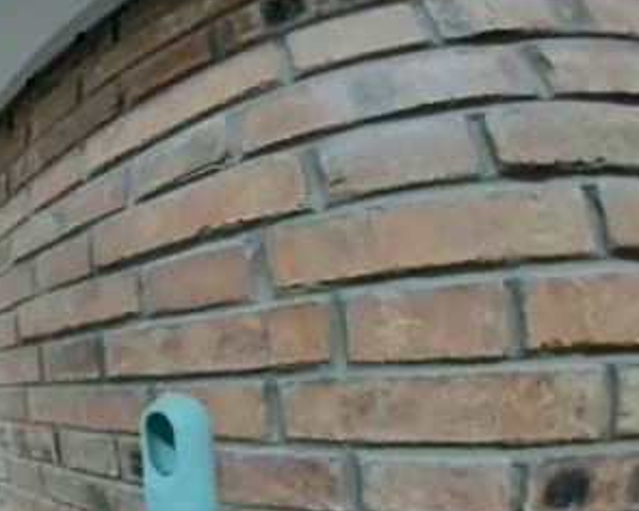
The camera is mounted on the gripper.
Report the depth value at point (187, 148).
a: 6.3 inches b: 11.5 inches c: 38.1 inches d: 20.9 inches
b

Please compute the straight-line distance between point (187, 148) and point (16, 141).
a: 19.8 inches b: 13.3 inches
b

What is the distance between point (295, 245) and point (85, 334), measured point to point?
a: 14.7 inches b: 9.7 inches c: 6.4 inches
b

